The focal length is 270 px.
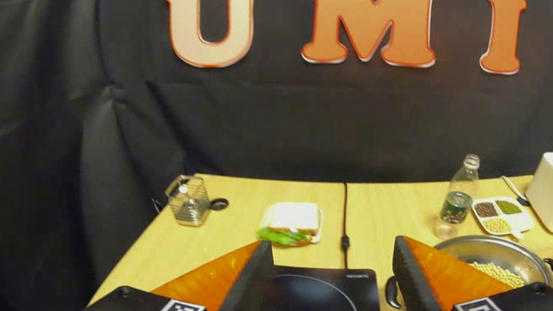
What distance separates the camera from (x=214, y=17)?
0.645 m

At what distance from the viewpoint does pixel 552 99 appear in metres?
0.498

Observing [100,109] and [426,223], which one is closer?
[426,223]

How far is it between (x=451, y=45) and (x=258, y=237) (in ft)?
2.359

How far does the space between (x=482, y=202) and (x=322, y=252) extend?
17.43 inches

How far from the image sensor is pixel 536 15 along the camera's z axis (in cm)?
38.0

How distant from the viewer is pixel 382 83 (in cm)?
63.0

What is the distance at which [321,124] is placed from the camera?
0.731 m

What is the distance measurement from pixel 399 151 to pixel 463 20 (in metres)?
0.469

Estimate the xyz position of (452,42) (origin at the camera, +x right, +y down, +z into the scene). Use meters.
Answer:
(0.447, -0.329, 0.522)

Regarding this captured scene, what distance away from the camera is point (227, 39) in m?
0.671

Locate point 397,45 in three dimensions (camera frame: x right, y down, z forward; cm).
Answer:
(30.0, -31.5, 57.0)

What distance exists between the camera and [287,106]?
0.729 meters

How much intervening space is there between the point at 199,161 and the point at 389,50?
0.728m

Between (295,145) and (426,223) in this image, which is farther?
(295,145)

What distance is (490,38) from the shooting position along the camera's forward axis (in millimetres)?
480

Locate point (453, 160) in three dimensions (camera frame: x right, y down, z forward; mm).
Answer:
(534, 31, 691)

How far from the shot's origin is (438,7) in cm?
48.3

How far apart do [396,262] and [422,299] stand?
50 millimetres

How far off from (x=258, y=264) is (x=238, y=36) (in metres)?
0.688
